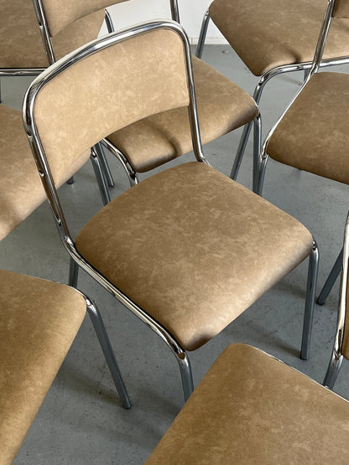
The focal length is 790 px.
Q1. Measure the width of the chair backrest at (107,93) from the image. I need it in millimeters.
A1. 347 millimeters.

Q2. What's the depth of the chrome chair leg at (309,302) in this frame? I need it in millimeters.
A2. 1632 millimeters.

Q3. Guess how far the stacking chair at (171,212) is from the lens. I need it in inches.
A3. 60.9 inches.

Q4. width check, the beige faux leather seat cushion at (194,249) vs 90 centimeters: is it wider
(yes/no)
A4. No.

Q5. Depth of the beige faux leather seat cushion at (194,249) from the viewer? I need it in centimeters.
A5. 147.4 centimeters.

